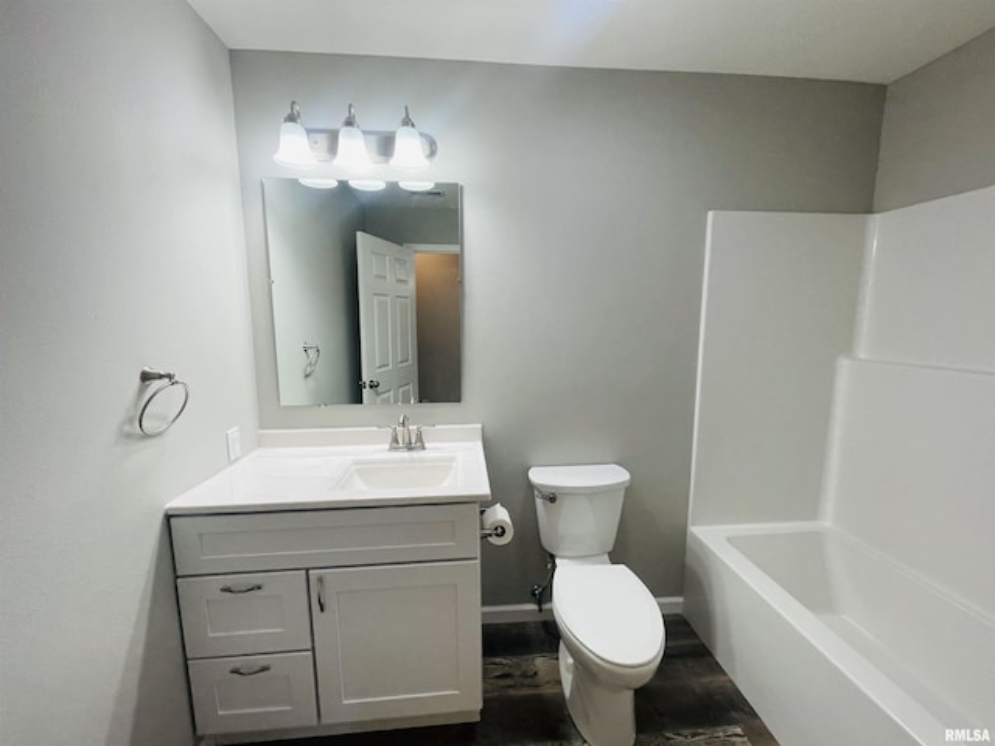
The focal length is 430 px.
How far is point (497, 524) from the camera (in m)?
1.48
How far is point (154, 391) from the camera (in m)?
1.17
